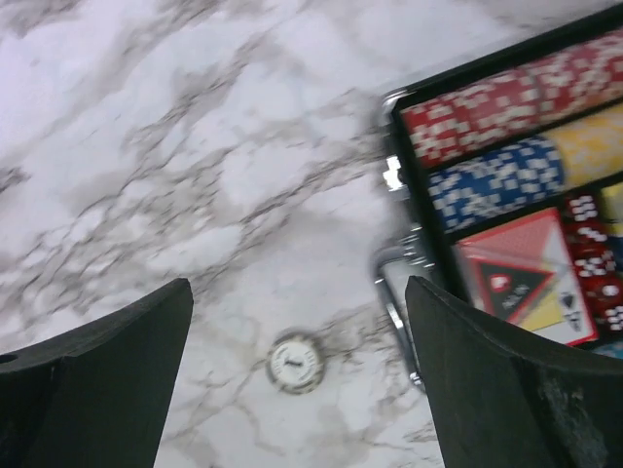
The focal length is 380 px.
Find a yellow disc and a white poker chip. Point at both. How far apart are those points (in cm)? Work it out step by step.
Yellow disc: at (589, 143), depth ≈ 21.8 cm
White poker chip: at (295, 361), depth ≈ 27.5 cm
Difference across the image ≈ 22.4 cm
Depth difference = 27.5 − 21.8 = 5.7 cm
Distance = √(difference across the image² + depth difference²) = √(22.4² + 5.7²) = 23.1 cm
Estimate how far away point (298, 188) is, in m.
0.273
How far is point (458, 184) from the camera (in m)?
0.225
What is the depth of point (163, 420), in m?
0.119
